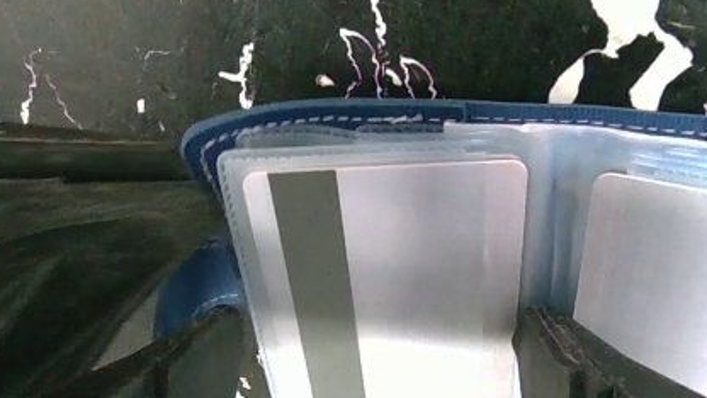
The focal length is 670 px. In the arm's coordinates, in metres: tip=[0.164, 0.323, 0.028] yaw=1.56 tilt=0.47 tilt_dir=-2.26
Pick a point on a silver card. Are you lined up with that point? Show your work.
Silver card: pixel (398, 288)
Going straight down, the gripper lands at: (379, 318)
Gap right in the image ≈ 0.006 m
Gap up in the image ≈ 0.011 m
Image right, in the arm's axes = (cos(yaw), sin(yaw)) = (cos(1.56), sin(1.56)) = (0.011, 1.000)
Image up, in the arm's axes = (-sin(yaw), cos(yaw)) = (-1.000, 0.011)
Move = gap right * image right + gap up * image up = 0.006 * (0.011, 1.000) + 0.011 * (-1.000, 0.011) = (-0.011, 0.006) m
New position = tip + move = (0.164, 0.323) + (-0.011, 0.006) = (0.153, 0.329) m
Length of the move = sqrt((-0.011)^2 + 0.006^2) = 0.013 m
Lined up (within 0.02 m)? 0.013 < 0.02, so yes
